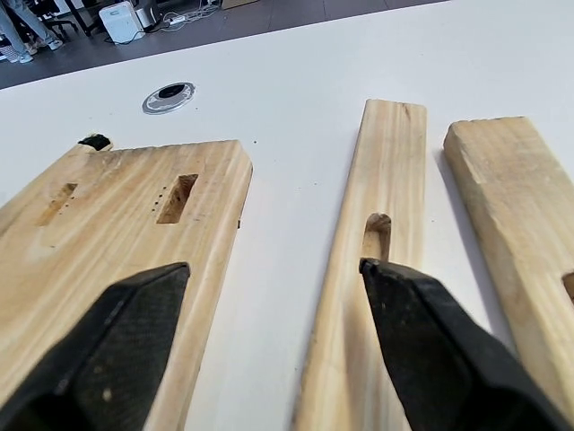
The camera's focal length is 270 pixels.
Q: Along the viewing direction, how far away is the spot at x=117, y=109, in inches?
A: I'd say 12.1 in.
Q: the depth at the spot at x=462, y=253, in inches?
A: 5.4 in.
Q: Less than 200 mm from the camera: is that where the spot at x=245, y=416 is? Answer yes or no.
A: yes
